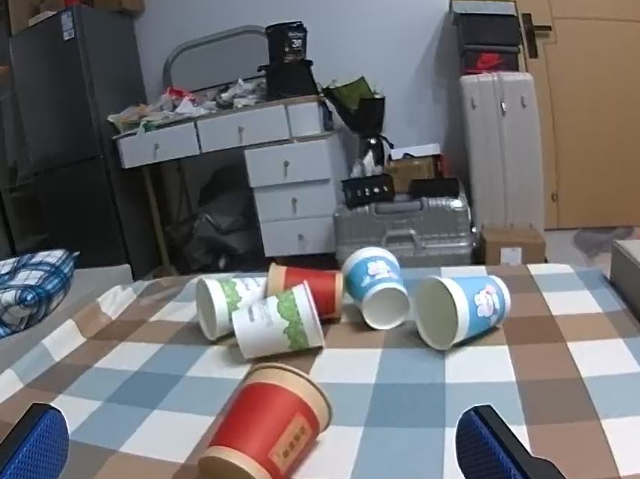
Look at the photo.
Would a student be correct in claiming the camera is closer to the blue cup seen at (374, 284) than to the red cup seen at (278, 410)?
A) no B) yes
A
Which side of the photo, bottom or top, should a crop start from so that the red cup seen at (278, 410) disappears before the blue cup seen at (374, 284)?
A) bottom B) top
A
